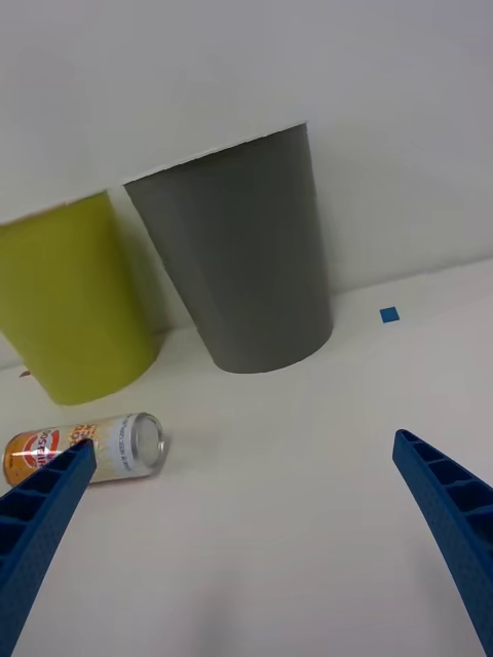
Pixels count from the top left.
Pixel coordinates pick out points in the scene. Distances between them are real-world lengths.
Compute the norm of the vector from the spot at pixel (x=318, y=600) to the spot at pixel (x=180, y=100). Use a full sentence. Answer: The distance separating the spot at pixel (x=318, y=600) and the spot at pixel (x=180, y=100) is roughly 51.8 centimetres.
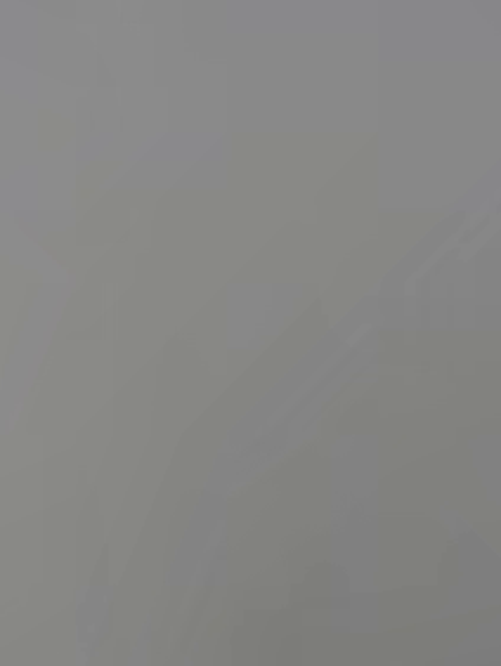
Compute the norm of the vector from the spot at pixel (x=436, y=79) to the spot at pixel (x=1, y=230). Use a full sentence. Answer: The distance separating the spot at pixel (x=436, y=79) and the spot at pixel (x=1, y=230) is roughly 13.8 centimetres.
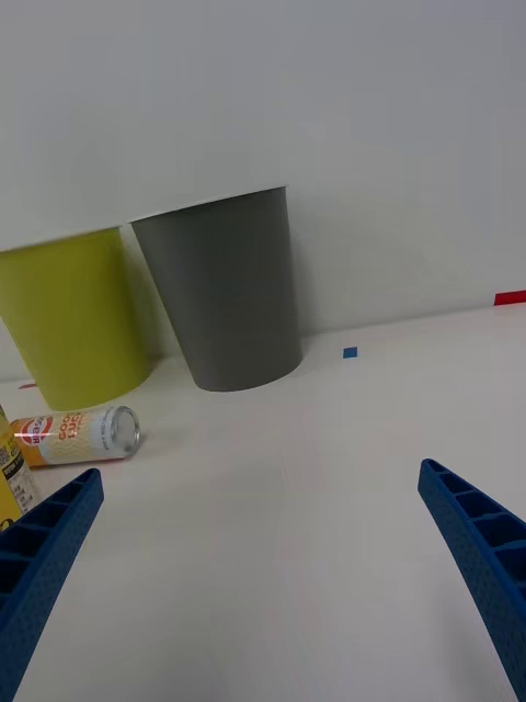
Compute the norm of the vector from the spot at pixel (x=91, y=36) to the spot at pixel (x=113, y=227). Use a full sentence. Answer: The distance separating the spot at pixel (x=91, y=36) and the spot at pixel (x=113, y=227) is roughly 25.5 centimetres.
